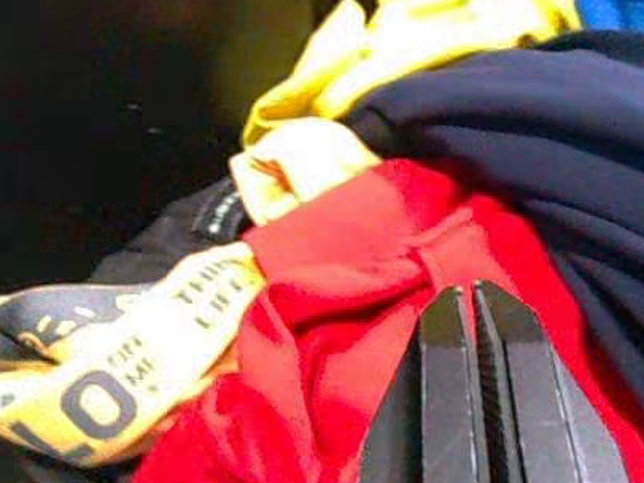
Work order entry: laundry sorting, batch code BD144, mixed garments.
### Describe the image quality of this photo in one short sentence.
The photo is somewhat blurry and grainy, with a very dark area at the upper left.

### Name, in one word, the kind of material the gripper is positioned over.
Fabric

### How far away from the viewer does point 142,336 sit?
Somewhere near 21.0 cm.

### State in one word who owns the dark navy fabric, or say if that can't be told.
Unknown

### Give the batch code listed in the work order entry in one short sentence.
The batch code is BD144.

